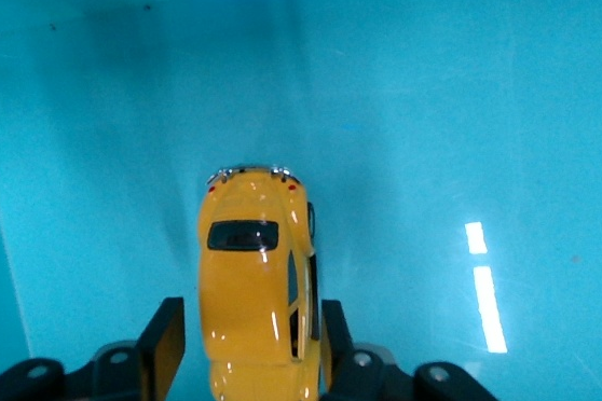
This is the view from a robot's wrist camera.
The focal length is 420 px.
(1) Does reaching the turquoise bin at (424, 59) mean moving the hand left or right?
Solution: right
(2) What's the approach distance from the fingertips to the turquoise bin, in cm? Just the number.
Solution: 0.8
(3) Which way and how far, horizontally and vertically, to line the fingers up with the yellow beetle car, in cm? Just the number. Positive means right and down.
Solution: (+0.2, -4.4)
